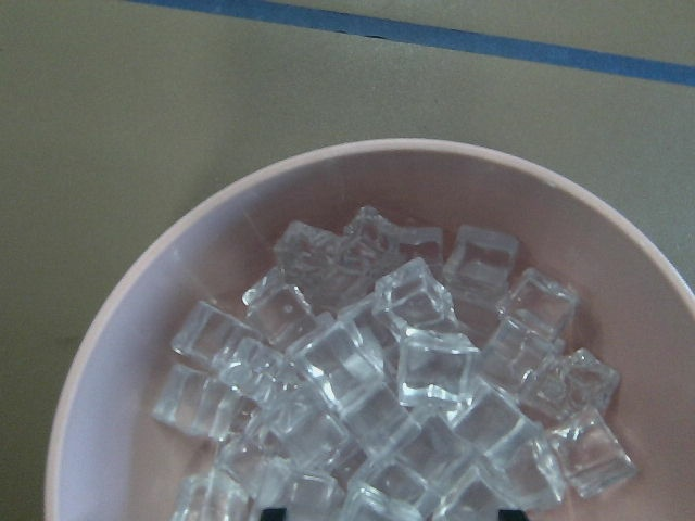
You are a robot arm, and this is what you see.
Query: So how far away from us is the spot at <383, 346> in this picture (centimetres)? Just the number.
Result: 18.3
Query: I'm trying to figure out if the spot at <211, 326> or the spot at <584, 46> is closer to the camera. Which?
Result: spot at <211, 326>
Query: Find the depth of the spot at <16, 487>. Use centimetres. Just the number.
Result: 23.4
